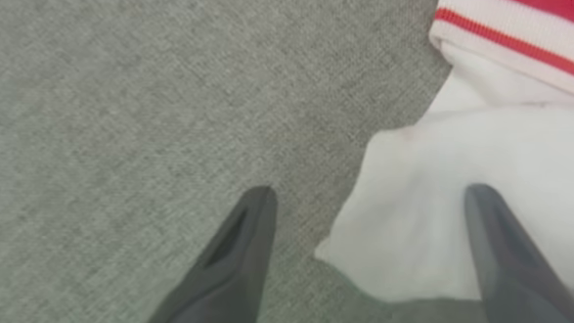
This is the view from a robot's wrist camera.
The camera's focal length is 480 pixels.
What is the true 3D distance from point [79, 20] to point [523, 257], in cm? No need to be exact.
14 cm
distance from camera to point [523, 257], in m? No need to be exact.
0.07 m
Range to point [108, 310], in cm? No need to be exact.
13 cm
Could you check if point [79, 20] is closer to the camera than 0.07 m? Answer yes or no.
no
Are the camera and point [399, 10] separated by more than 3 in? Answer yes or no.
yes
